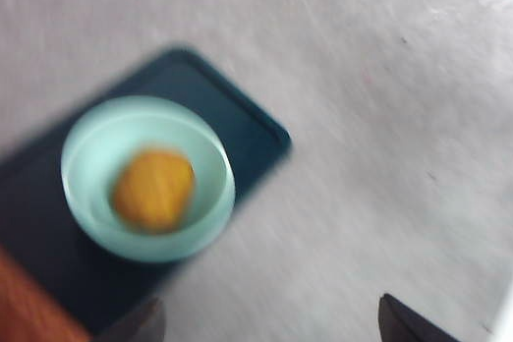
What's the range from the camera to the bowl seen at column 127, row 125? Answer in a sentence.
The estimated depth of the bowl seen at column 127, row 125 from the camera is 37.0 cm.
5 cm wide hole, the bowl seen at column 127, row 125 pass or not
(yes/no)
No.
